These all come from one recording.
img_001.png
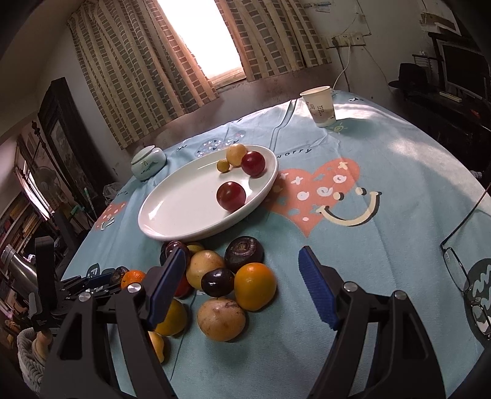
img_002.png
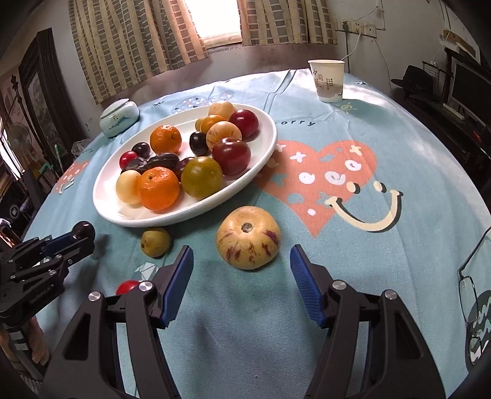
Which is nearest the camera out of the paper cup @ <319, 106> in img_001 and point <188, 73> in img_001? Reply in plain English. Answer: The paper cup @ <319, 106> in img_001, by the look of it.
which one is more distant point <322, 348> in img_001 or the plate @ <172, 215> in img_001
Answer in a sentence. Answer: The plate @ <172, 215> in img_001 is deeper.
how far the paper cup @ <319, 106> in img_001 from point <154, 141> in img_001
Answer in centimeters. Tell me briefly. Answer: Roughly 125.3 cm.
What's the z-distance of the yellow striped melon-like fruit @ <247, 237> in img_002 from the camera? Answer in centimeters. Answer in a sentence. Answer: I'd estimate 11.9 cm.
